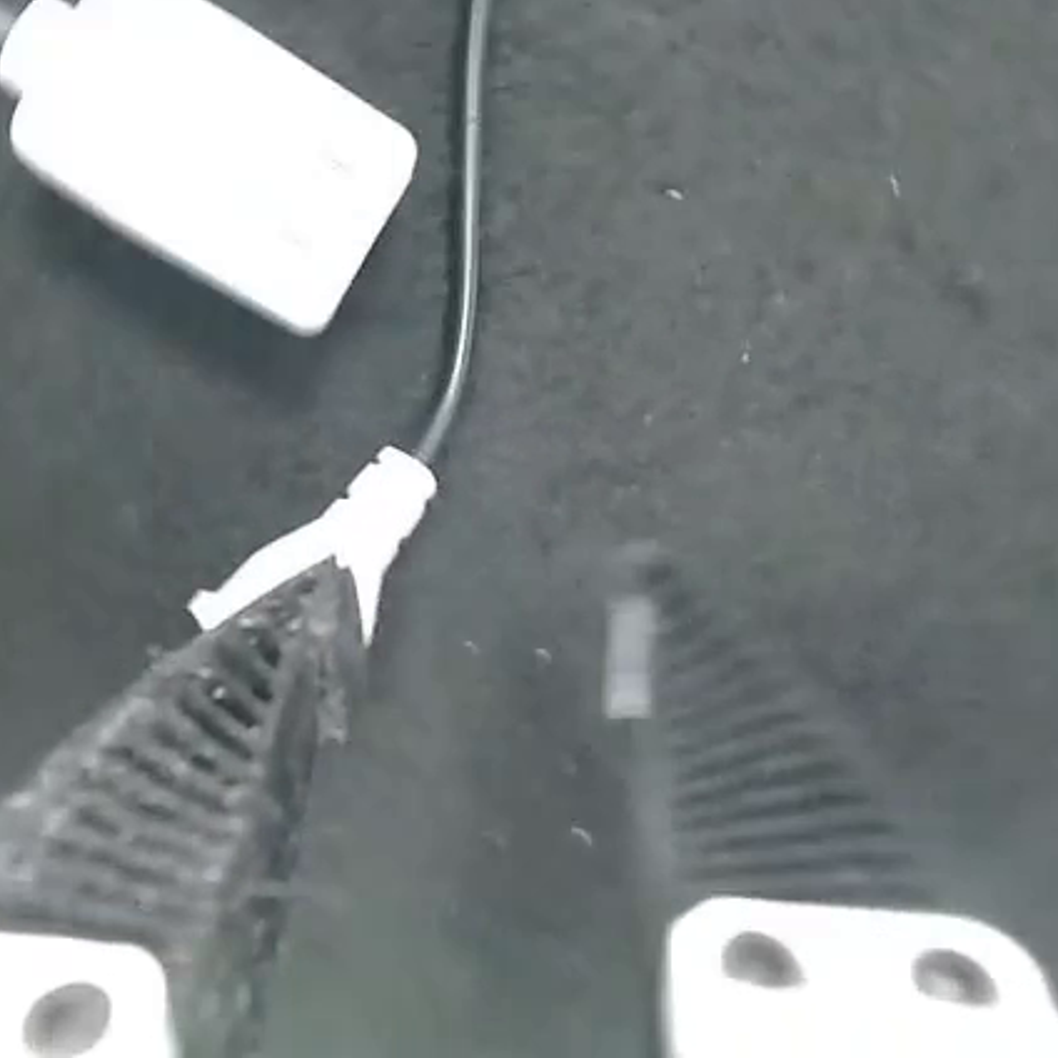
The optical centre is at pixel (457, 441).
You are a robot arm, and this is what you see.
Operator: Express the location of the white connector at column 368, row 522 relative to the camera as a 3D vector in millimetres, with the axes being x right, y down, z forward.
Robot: -13, 12, 167
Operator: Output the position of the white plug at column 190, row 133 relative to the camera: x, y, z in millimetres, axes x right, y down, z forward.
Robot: -36, -42, 153
